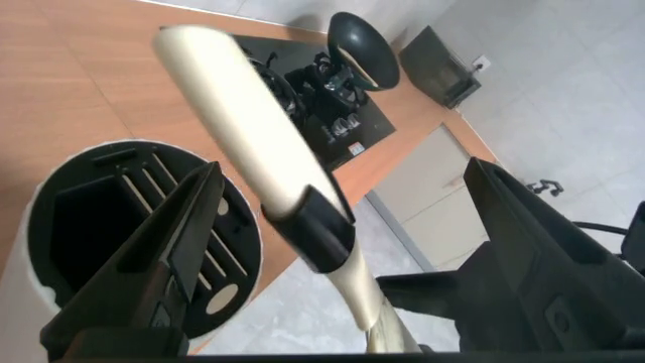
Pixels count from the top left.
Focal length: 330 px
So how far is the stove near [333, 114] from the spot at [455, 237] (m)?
1.51
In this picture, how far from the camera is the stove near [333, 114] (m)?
0.88
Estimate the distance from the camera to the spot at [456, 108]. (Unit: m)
1.91
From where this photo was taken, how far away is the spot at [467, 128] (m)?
1.92
